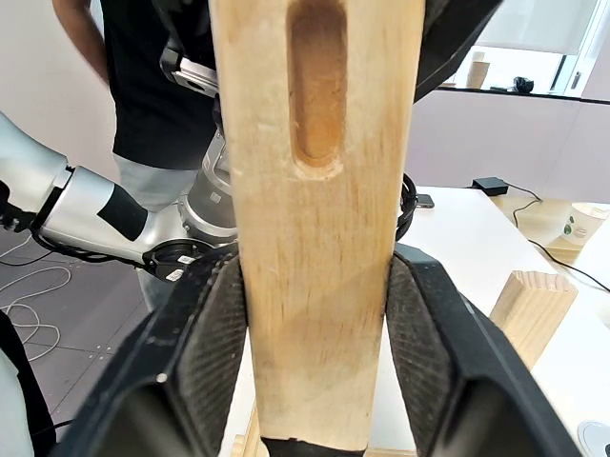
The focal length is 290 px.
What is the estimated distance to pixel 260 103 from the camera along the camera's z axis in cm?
6.6

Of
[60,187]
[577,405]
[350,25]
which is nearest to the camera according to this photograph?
[350,25]

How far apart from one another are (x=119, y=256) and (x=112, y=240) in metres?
0.022

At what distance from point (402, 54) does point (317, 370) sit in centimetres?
9.1

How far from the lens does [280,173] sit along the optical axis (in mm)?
71

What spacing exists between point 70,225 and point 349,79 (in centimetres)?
29.6

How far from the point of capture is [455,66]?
82 millimetres

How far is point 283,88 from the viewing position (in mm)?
65

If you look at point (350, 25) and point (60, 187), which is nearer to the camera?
point (350, 25)

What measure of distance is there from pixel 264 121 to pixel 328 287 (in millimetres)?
46

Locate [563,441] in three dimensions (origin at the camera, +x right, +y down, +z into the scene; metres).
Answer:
(0.036, 0.030, 0.041)

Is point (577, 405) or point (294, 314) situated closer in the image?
point (294, 314)

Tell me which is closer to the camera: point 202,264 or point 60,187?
point 202,264

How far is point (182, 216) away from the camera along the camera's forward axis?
0.288m

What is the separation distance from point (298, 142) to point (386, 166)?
0.073 ft

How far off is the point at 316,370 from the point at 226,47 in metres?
0.093

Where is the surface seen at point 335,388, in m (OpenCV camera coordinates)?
(0.008, 0.052, 0.098)

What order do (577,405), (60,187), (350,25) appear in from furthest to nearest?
(577,405) > (60,187) > (350,25)

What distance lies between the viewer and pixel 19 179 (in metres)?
0.231

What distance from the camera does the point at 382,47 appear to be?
63 mm

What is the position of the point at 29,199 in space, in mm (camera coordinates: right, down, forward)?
(-235, -29, 238)

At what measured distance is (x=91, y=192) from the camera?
26.2 centimetres

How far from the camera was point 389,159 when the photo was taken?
70mm
